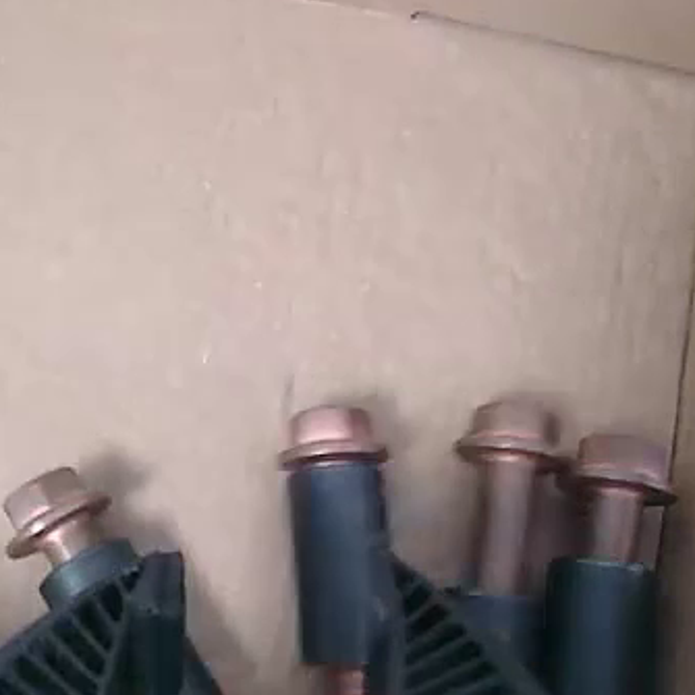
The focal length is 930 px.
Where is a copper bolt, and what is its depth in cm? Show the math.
Location: (509, 440)
Edge pixels: (506, 401), (506, 594)
Span in pixels = 594 - 401 = 193 px
Real span ~ 3.4 cm
Distance from the camera = focal length * real span / span in pixels = 930 * 3.4 / 193 = 16.4 cm
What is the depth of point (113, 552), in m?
0.16
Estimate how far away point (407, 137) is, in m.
0.20
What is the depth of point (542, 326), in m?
0.19
